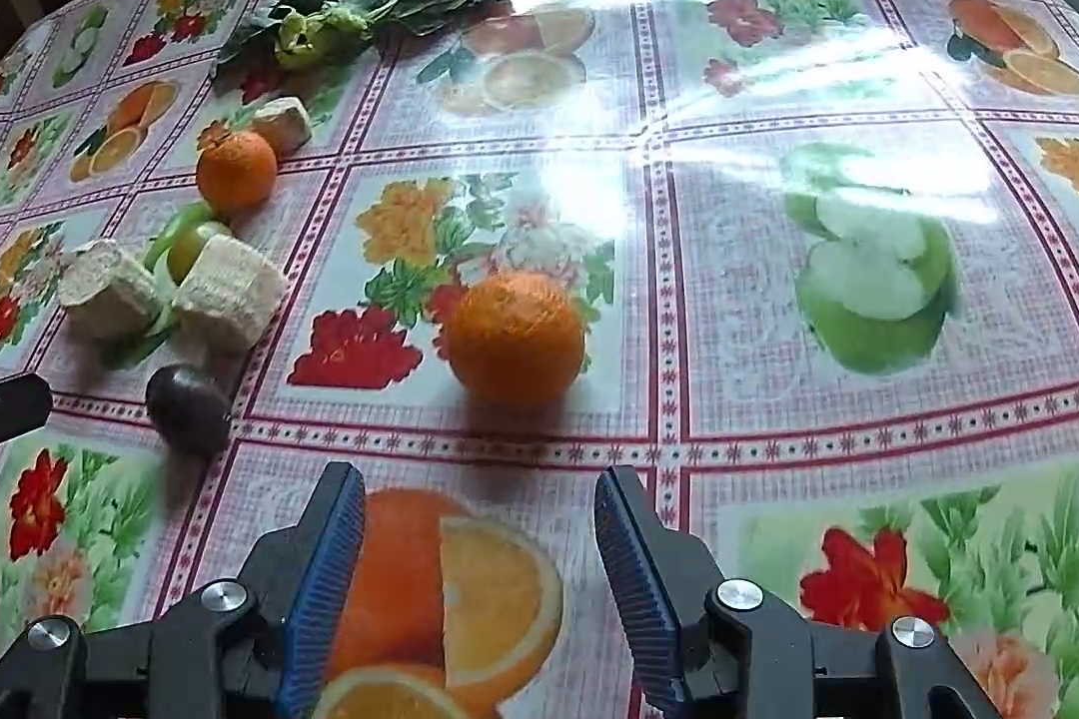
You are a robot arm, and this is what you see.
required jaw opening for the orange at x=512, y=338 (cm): 3.4
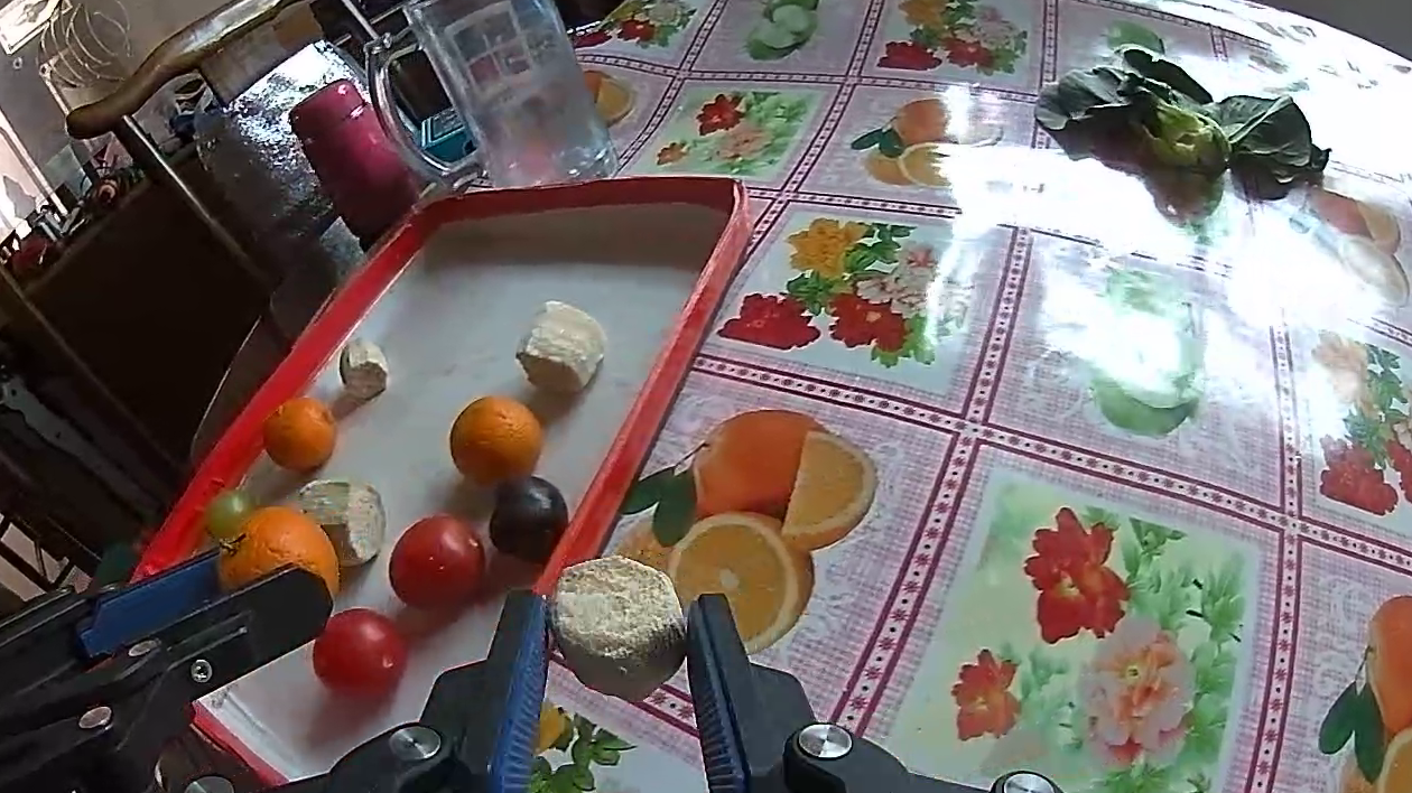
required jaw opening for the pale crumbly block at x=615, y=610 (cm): 2.3
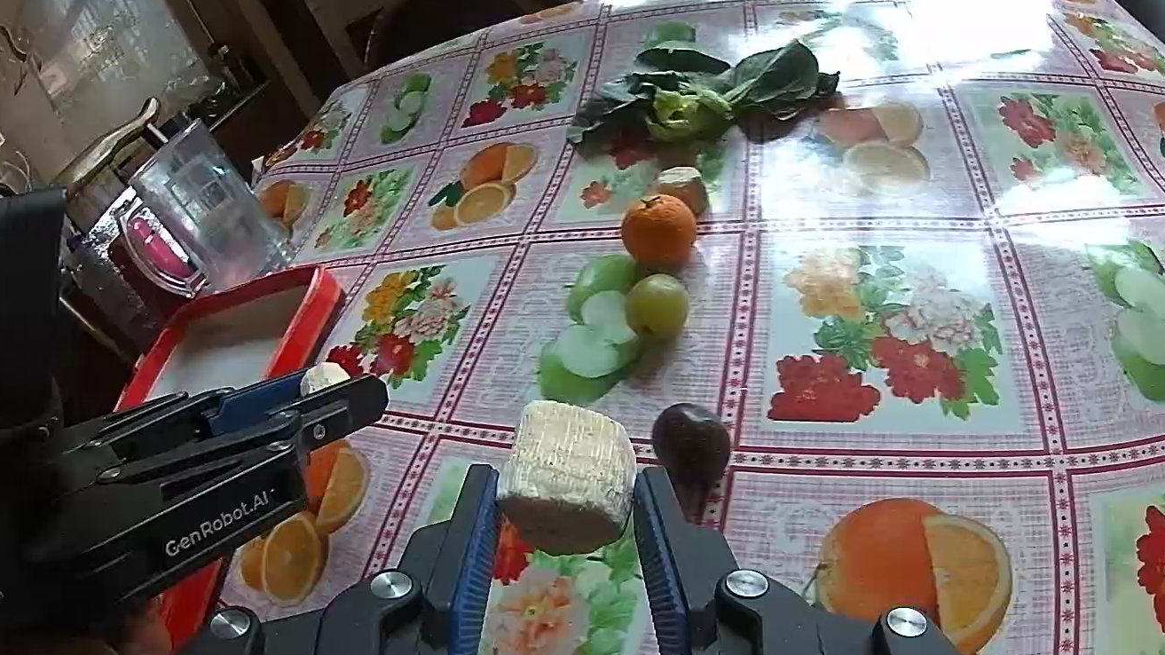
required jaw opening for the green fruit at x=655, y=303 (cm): 2.5
